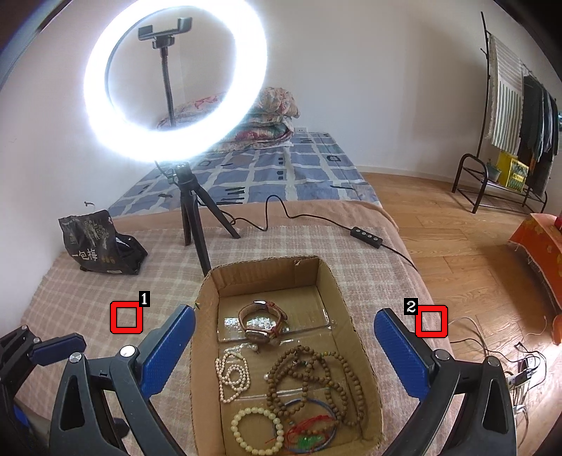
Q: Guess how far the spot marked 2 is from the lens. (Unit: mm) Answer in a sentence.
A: It's about 266 mm away.
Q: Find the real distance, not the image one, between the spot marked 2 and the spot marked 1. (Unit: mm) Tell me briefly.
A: About 509 mm apart.
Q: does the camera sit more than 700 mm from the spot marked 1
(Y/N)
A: N
